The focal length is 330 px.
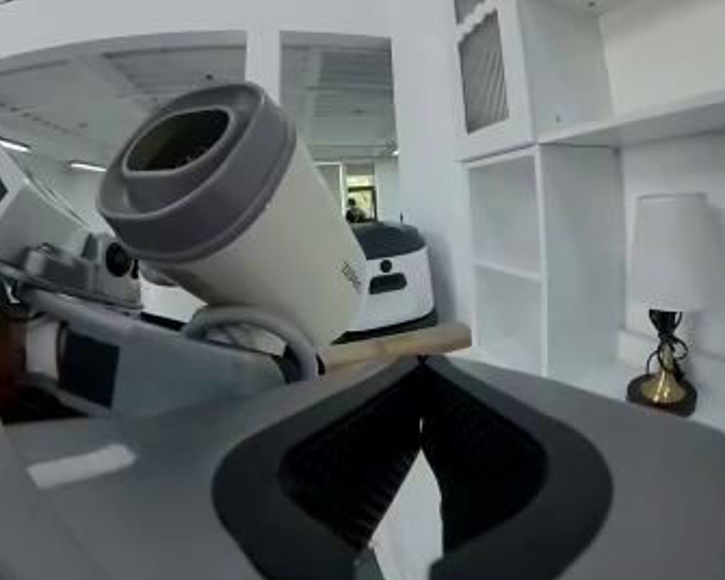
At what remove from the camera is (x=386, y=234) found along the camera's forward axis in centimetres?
140.9

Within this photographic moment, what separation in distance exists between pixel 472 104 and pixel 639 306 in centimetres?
60.2

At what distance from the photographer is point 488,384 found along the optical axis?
0.086 meters

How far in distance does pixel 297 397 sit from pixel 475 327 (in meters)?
0.817

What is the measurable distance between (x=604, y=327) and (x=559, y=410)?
2.372 ft

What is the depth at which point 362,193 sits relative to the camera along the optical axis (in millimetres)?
4172

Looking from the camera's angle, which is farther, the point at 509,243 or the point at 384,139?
the point at 384,139

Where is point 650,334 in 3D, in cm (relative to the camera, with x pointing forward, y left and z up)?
(55.9, -60.3, -13.6)

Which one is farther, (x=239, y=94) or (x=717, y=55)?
(x=717, y=55)

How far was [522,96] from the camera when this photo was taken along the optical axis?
1.528 feet

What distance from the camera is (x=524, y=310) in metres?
0.856

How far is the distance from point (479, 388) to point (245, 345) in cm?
8.3

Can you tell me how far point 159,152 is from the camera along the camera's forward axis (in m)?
0.107

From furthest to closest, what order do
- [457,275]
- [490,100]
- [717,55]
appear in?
[457,275]
[490,100]
[717,55]

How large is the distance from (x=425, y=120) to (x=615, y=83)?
3.715ft

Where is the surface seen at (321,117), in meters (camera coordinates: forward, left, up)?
(3.692, 0.575, 2.063)

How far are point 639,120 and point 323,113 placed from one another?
155.95 inches

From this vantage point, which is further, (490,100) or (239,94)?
(490,100)

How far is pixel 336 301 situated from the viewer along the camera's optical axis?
0.142 metres

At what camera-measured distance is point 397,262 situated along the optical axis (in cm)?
137.9

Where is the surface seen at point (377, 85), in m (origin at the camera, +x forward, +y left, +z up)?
(2.949, -0.088, 2.078)

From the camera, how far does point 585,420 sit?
6.3 centimetres

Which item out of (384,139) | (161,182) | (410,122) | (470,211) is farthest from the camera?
(384,139)
